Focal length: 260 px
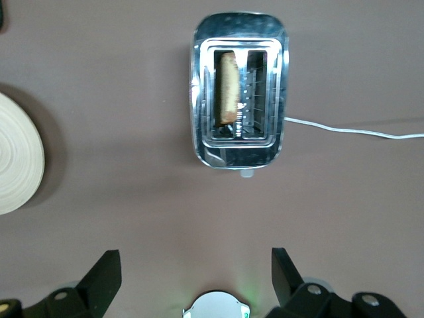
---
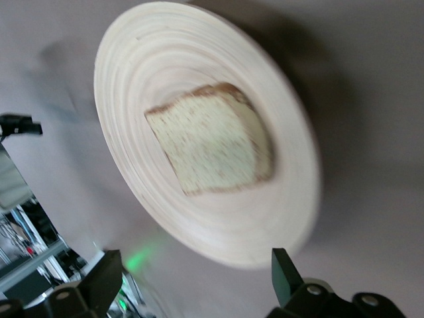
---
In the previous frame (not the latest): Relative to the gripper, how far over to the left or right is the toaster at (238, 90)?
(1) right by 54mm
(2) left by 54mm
1
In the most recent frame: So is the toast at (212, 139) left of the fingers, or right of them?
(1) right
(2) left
1
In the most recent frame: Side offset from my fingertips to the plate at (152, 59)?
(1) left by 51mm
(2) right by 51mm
1
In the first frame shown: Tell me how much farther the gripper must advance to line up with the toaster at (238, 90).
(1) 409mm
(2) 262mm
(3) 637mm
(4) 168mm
2
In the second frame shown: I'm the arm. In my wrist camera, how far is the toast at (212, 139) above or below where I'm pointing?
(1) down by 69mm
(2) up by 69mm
2
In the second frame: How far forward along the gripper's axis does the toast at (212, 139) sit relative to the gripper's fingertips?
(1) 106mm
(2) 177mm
1
